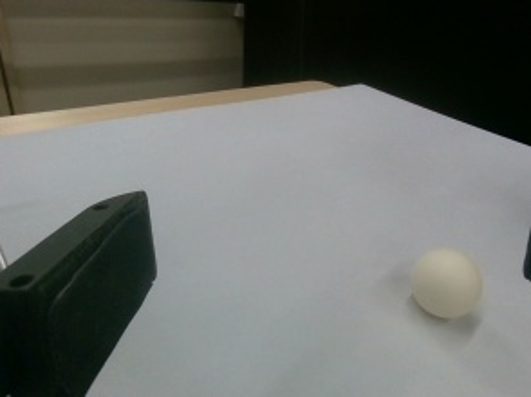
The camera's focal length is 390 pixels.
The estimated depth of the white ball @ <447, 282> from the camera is 8.5in.
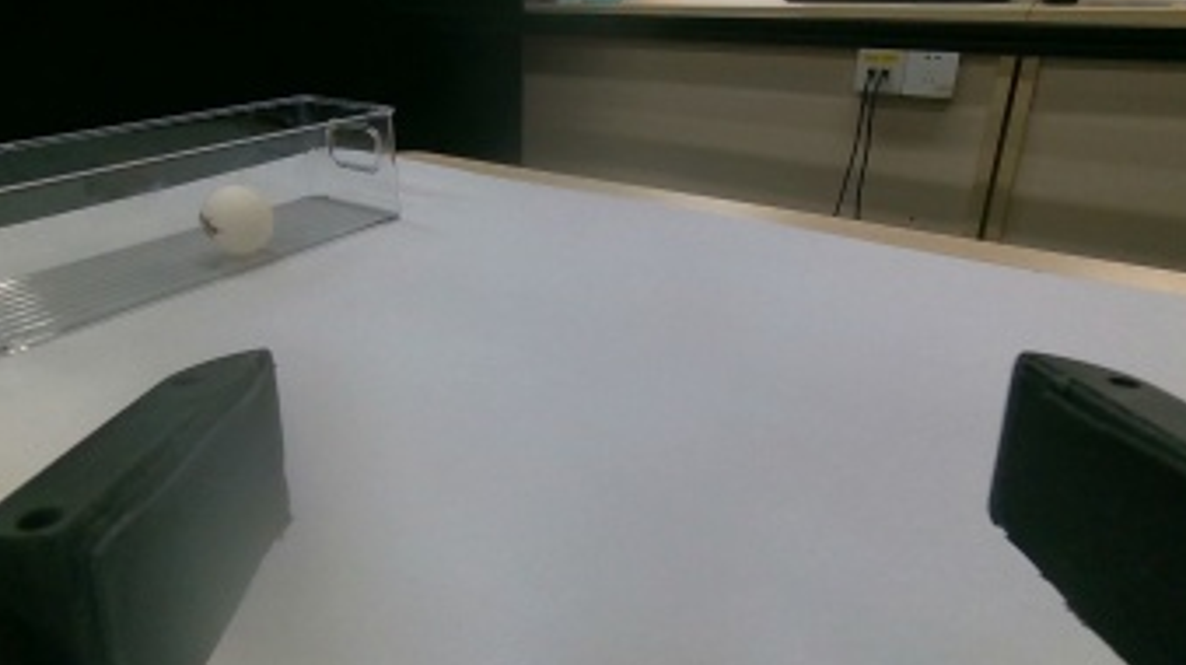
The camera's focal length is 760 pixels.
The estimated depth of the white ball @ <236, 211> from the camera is 16.4in.
